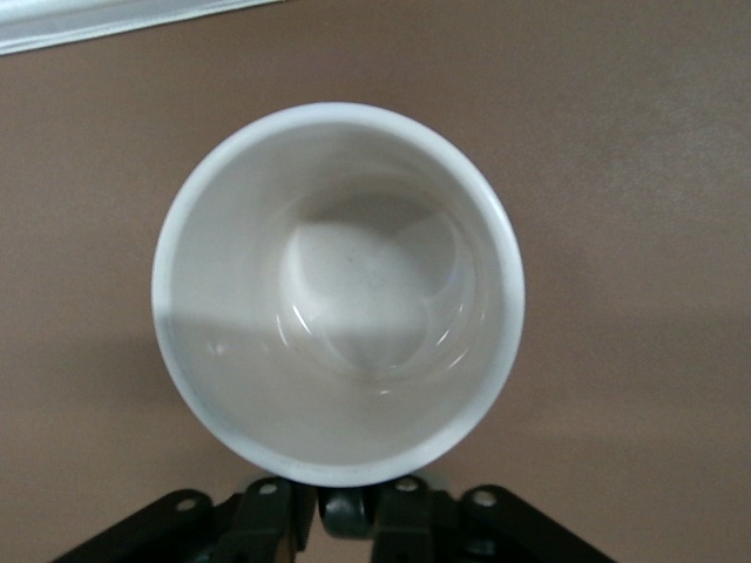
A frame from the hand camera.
The gap from the gripper tips to the white mug is around 63 mm.
